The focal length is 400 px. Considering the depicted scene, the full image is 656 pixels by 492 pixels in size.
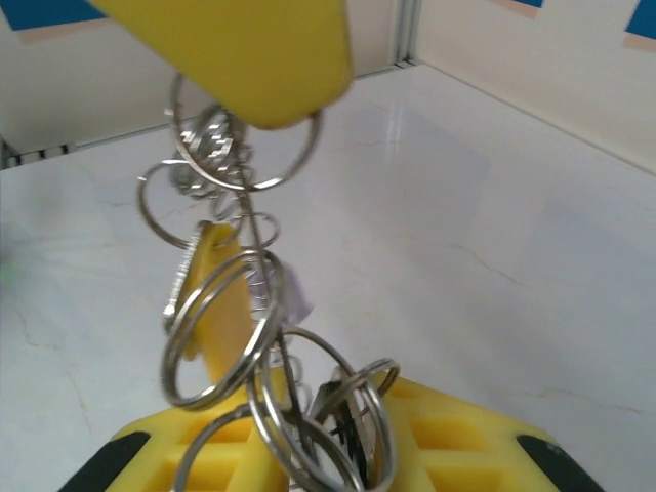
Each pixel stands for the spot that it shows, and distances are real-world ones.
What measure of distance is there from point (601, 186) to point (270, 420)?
54.6cm

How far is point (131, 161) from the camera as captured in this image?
0.53 m

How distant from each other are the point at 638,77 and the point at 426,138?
0.878ft

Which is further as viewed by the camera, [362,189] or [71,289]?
[362,189]

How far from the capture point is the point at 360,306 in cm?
35.5

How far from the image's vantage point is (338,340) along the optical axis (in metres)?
0.33

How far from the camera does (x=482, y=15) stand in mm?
664

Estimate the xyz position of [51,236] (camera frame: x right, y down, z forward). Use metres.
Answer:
(-0.291, -0.010, 0.423)

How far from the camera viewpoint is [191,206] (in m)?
0.46

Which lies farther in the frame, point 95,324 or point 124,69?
point 124,69

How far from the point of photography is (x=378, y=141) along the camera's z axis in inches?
21.96

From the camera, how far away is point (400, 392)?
0.267ft

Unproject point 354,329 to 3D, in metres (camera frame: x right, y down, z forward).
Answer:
(0.024, 0.070, 0.338)

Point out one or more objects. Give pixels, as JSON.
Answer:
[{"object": "key", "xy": [347, 428]}]

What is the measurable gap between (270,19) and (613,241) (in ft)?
1.57

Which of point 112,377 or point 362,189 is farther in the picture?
point 362,189

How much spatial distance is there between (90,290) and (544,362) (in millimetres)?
397

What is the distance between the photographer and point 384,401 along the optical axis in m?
0.08
